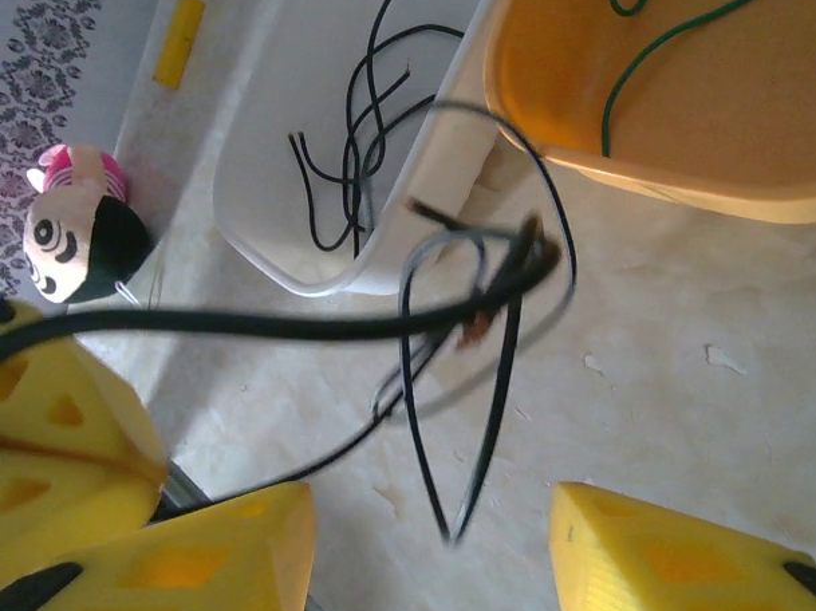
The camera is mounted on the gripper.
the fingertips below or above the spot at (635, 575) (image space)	Above.
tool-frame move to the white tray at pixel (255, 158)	Left 11 cm, up 1 cm and forward 28 cm.
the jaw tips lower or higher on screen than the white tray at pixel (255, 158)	Lower.
